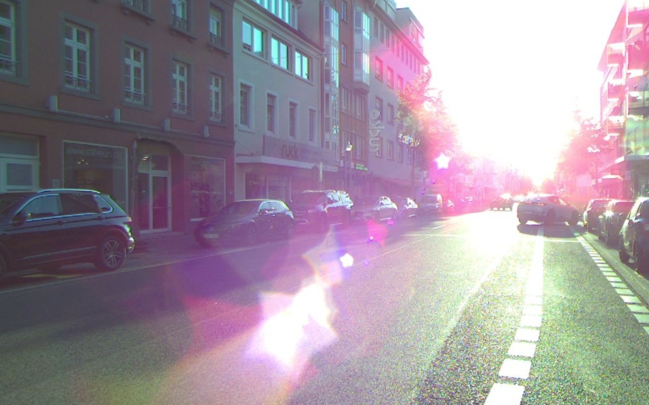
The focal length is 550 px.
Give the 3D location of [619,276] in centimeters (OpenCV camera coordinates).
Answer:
(558, 136, 967)

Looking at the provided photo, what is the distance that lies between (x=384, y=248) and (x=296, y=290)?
19.3 ft

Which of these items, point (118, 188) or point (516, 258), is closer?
point (516, 258)

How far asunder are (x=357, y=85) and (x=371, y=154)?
629cm

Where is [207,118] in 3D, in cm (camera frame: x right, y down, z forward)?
(-463, -331, 2335)

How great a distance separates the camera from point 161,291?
857 centimetres

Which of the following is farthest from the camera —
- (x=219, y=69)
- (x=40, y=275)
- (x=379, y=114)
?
(x=379, y=114)

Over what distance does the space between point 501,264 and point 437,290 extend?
3403mm

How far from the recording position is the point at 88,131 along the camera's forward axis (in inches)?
704

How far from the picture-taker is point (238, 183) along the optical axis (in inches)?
1006

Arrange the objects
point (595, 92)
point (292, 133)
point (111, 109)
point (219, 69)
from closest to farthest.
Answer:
1. point (111, 109)
2. point (219, 69)
3. point (292, 133)
4. point (595, 92)

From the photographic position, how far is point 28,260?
414 inches

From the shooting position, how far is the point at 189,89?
22353mm

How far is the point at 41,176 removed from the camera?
16.5 m

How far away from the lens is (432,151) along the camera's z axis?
40.6 metres

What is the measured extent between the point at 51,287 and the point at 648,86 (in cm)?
3487

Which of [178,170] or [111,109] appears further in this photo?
[178,170]

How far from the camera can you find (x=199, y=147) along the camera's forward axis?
2287 centimetres

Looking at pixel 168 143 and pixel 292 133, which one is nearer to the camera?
pixel 168 143

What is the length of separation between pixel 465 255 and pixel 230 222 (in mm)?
7870

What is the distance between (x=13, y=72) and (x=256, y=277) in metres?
10.3

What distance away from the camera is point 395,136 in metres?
50.1

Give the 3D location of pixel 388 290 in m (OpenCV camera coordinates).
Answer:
(0.97, 1.27, 8.08)
